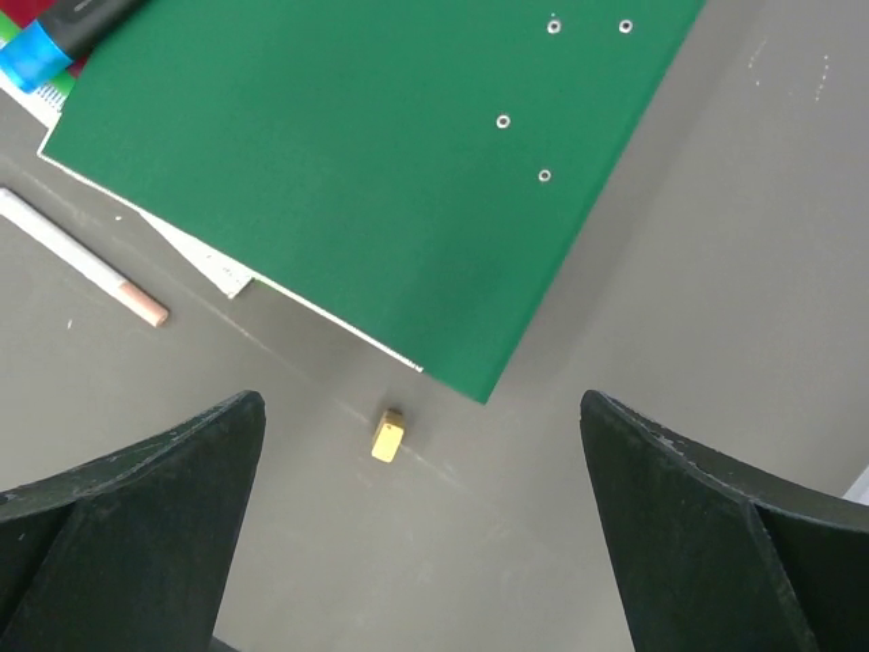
- the green binder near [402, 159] offset left or right of the gripper: left: 12 millimetres
- fingers to the dark marker forward along the approach axis: 221 millimetres
- lateral gap from the jaws to the dark marker: left: 189 millimetres
- the green binder z-depth: 271 millimetres
